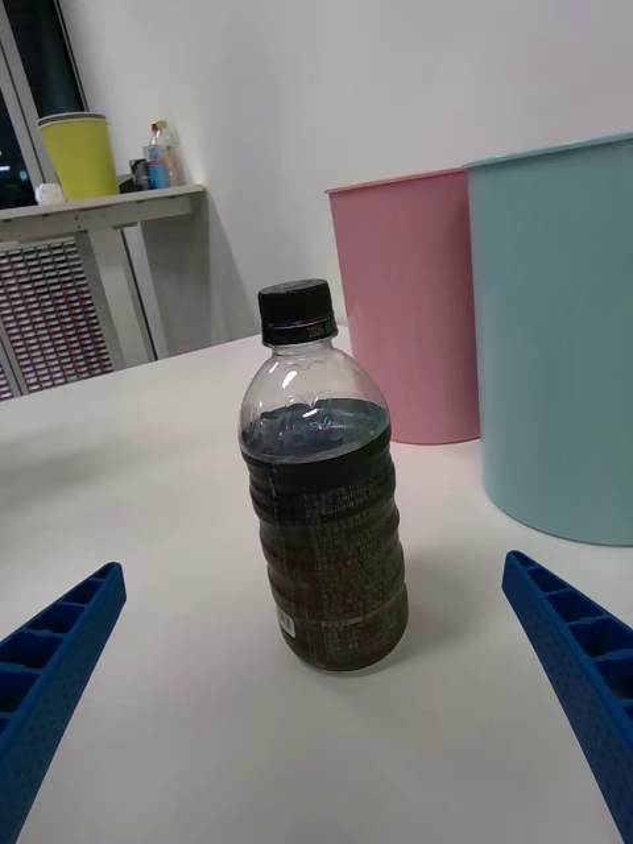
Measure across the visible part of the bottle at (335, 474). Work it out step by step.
Actual size ≈ 6.4 cm
Edges: (249, 485), (393, 467)
Apparent size = √((393 - 249)² + (485 - 467)²) = 145 px
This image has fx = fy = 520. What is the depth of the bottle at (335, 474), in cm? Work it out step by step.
Depth = focal length · actual size / apparent size = 520 · 6.4 / 145 = 23.0 cm
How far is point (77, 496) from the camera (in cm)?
47.0
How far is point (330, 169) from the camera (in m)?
0.856
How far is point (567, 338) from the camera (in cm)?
26.7
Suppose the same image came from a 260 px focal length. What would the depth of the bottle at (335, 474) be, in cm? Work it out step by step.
Depth = focal length · actual size / apparent size = 260 · 6.4 / 145 = 11.5 cm
